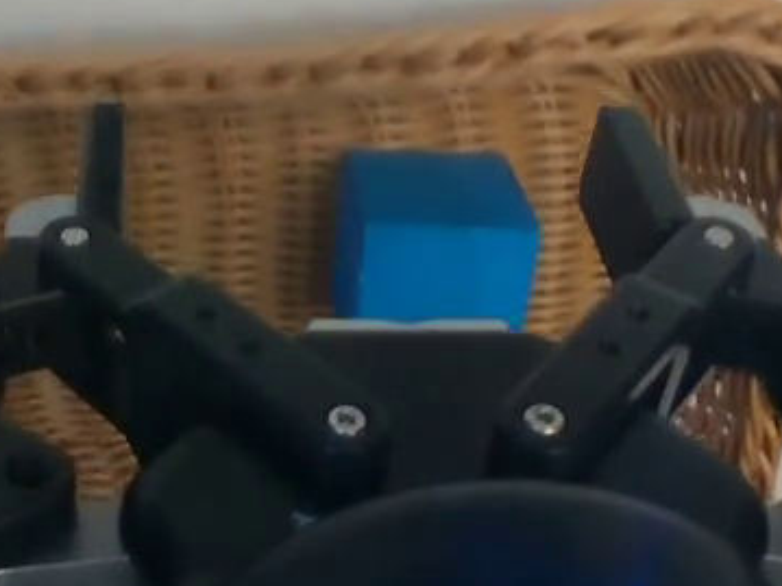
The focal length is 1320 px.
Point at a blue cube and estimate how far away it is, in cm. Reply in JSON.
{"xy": [436, 234], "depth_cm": 36.2}
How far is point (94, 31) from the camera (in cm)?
39.3
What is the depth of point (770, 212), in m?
0.378
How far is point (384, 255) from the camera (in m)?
0.365
